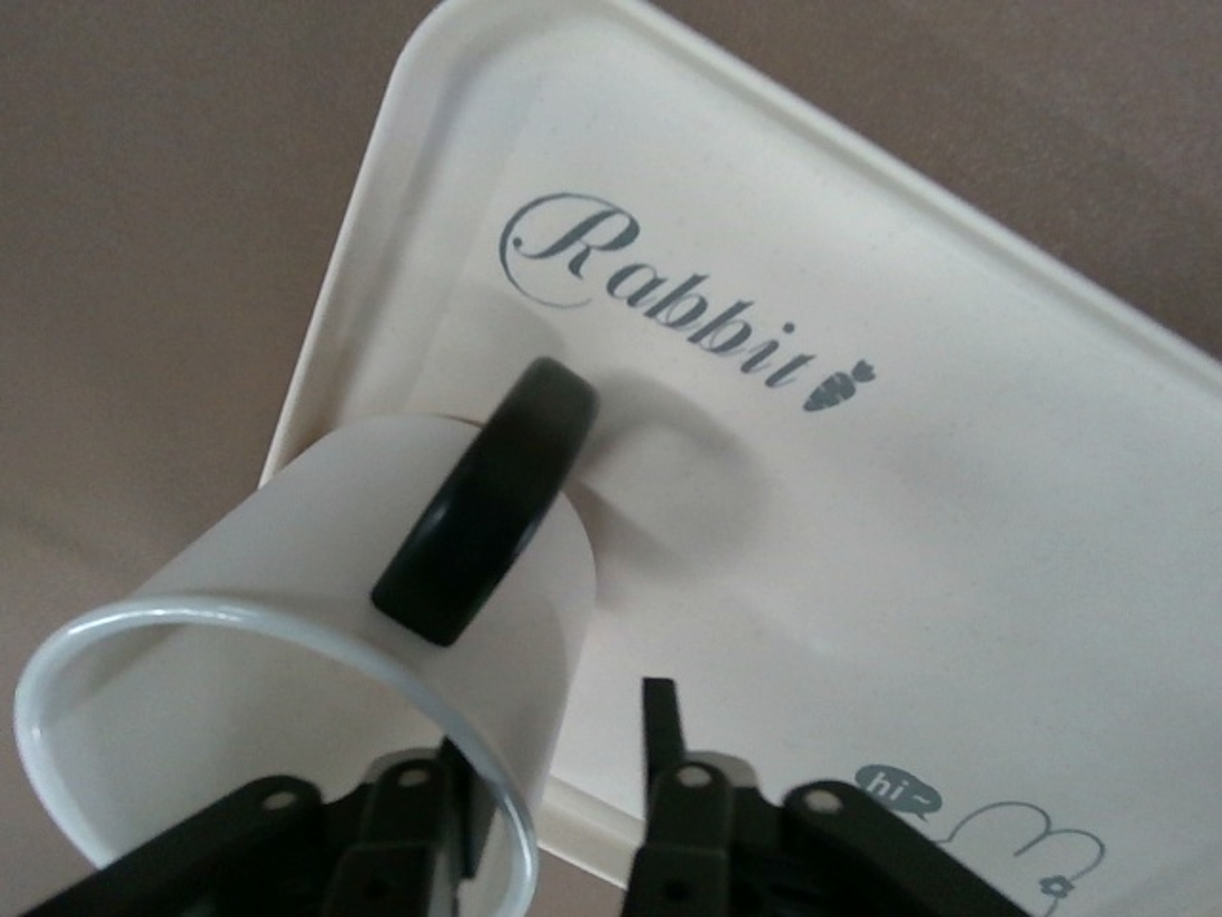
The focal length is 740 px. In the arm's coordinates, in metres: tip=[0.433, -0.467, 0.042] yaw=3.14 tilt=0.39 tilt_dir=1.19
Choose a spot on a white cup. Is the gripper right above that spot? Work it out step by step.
White cup: pixel (325, 633)
Spot straight below the gripper: (604, 617)
Gap right in the picture ≈ -0.024 m
Gap up in the picture ≈ 0.062 m (as if seen from straight overhead; perspective puts the point's pixel below the landing spot)
Picture right, in the arm's axes = (cos(yaw), sin(yaw)) = (cos(3.14), sin(3.14)) = (-1.000, 0.002)
Picture up, in the arm's axes = (-sin(yaw), cos(yaw)) = (-0.002, -1.000)
Move = gap right × picture right + gap up × picture up = -0.024 × (-1.000, 0.002) + 0.062 × (-0.002, -1.000) = (0.024, -0.062) m
Target = tip + move = (0.433, -0.467) + (0.024, -0.062) = (0.457, -0.529) m
Length of the move = √(0.024² + (-0.062)²) = 0.066 m
Lined up (within 0.02 m)? 0.066 ≥ 0.02, so no
